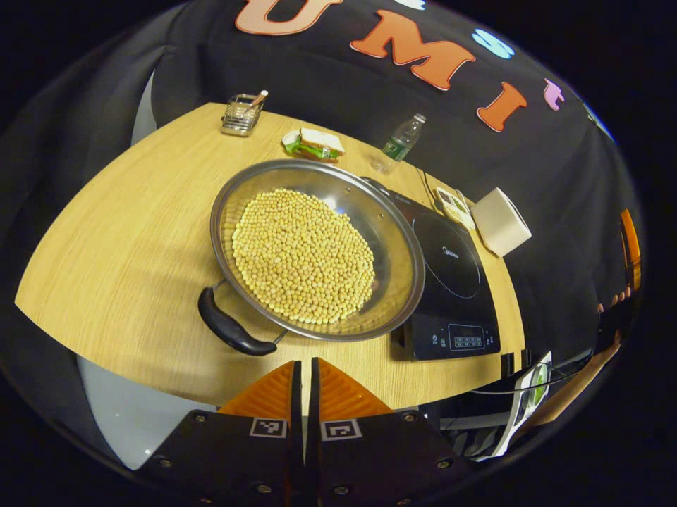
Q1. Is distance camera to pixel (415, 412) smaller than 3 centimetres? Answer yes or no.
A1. no

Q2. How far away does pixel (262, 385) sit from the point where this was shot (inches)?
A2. Close to 3.8 inches.

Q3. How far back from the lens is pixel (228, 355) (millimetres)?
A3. That's 171 millimetres.

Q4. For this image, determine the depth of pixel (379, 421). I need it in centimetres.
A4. Looks like 6.5 centimetres.

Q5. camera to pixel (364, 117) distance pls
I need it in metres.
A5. 0.653 metres or so.

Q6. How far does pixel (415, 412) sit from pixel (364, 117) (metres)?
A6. Just about 0.850 metres.

